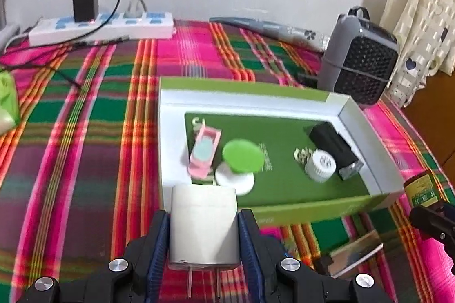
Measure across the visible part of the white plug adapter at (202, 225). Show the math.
Real span ≈ 4.0 cm
Edges: (201, 184), (205, 269)
Span in the image = √((205 − 201)² + (269 − 184)²) = 85 px
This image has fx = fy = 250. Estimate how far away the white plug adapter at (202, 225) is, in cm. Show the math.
Depth = focal length × real span ÷ span in the image = 250 × 4.0 ÷ 85 = 11.8 cm
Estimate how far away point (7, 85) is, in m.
0.221
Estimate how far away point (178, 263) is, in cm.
10.3
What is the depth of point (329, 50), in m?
0.284
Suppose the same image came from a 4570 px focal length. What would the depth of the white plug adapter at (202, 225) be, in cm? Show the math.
Depth = focal length × real span ÷ span in the image = 4570 × 4.0 ÷ 85 = 215.1 cm
